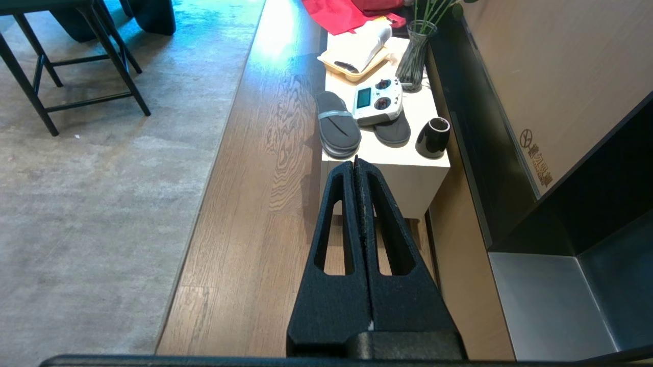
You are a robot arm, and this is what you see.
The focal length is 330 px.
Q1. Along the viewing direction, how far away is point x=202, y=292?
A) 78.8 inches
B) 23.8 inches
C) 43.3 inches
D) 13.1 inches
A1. C) 43.3 inches

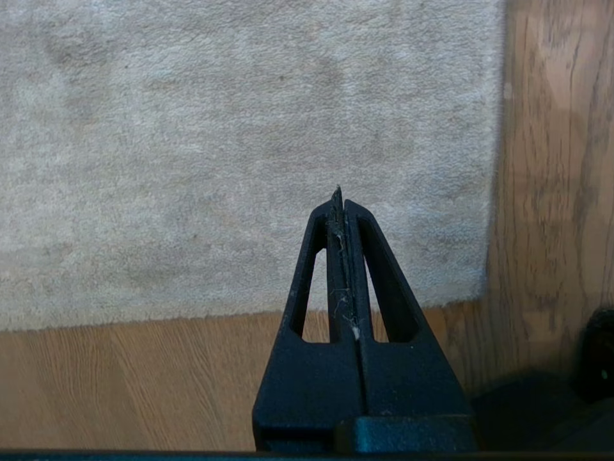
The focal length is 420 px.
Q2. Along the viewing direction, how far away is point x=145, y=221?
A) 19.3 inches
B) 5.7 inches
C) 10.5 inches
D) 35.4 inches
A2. A) 19.3 inches

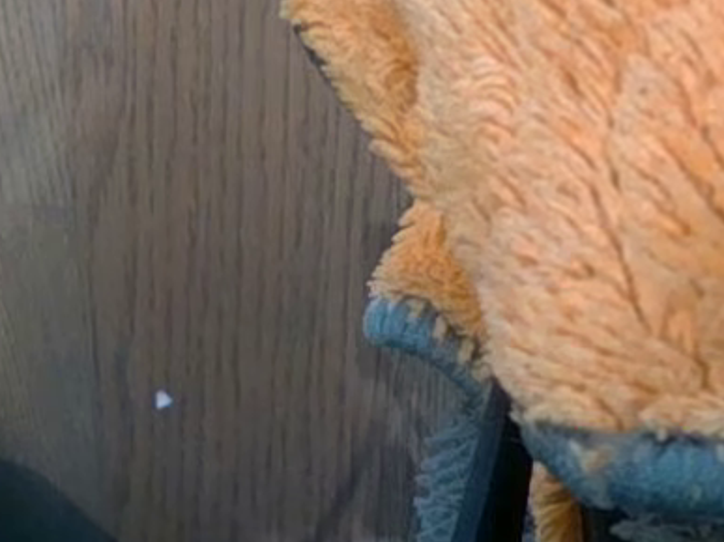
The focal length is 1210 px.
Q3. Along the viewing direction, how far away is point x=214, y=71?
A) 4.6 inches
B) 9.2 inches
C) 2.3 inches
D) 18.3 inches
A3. D) 18.3 inches

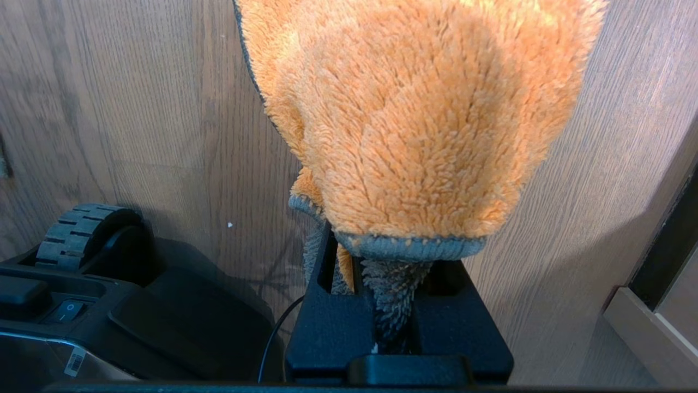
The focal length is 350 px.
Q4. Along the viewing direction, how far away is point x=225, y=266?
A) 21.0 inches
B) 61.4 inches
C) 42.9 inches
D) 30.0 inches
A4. A) 21.0 inches

